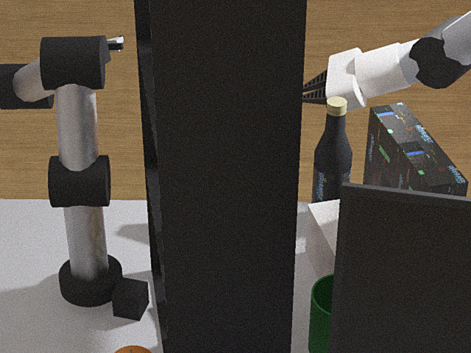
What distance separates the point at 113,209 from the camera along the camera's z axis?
1633 mm

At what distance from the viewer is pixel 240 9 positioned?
94.5 centimetres

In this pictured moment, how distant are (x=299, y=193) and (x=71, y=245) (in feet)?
5.75

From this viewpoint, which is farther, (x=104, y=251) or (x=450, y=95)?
(x=450, y=95)

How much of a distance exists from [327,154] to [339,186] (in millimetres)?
61

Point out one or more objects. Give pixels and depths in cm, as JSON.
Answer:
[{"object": "cube", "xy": [130, 298], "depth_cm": 139.0}]

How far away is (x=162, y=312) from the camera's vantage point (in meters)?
1.42

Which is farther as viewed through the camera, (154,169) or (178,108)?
(154,169)

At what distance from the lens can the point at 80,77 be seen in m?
1.28

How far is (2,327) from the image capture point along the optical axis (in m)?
1.40

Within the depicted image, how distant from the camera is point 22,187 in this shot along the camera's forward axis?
312.1cm

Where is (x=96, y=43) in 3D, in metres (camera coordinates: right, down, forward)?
(-0.183, -0.176, 1.282)

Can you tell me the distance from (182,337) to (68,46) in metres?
0.41

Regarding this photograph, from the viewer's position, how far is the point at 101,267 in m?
1.42

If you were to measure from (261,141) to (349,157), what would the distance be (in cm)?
49.5

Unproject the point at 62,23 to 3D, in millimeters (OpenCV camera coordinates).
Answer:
(-732, -648, 4096)

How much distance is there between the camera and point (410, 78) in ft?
4.97

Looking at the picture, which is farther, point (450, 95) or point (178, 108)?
point (450, 95)
